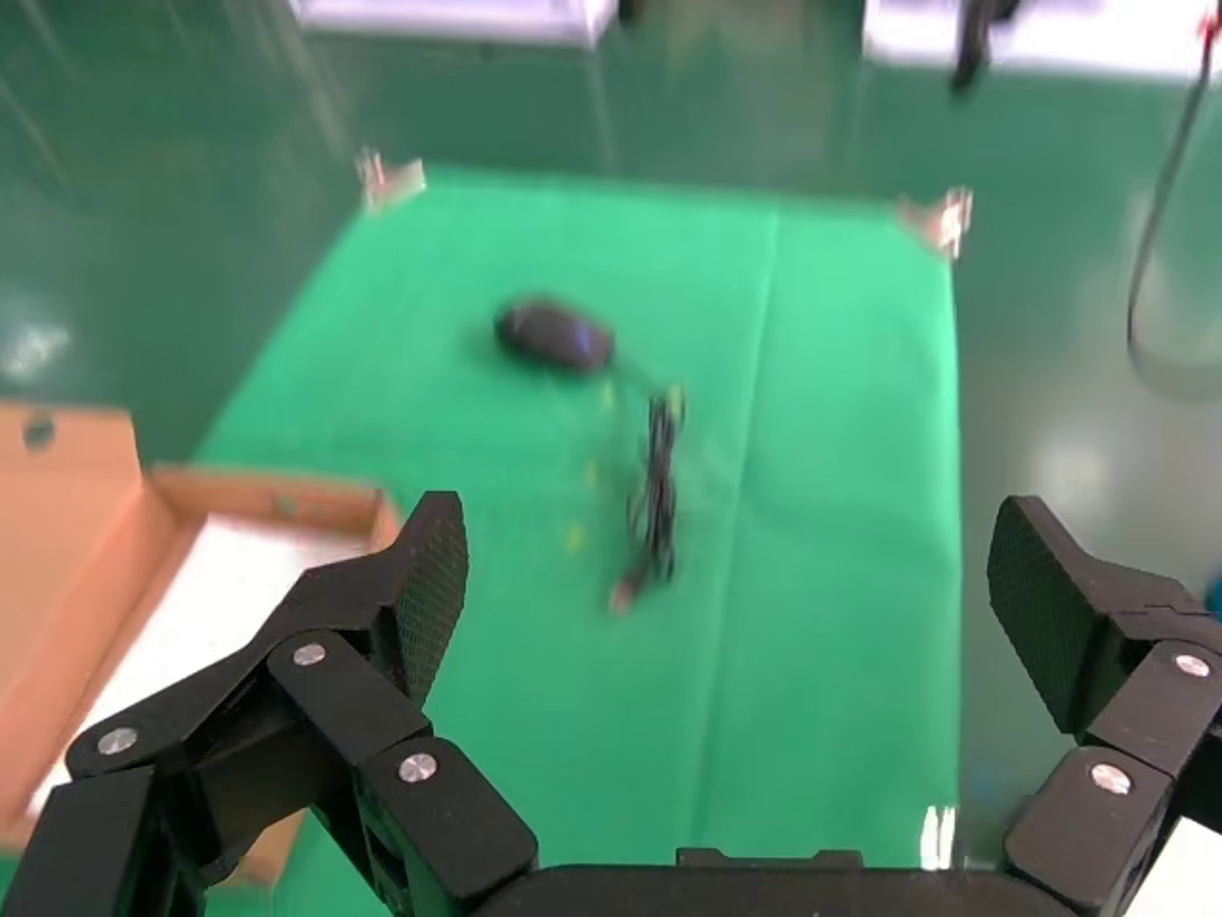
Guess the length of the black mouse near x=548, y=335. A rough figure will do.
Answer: roughly 10 cm
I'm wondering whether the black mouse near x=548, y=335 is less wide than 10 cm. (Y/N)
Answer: Y
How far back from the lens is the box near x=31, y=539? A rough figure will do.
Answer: roughly 55 cm
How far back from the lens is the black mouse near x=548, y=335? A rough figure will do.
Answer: roughly 66 cm
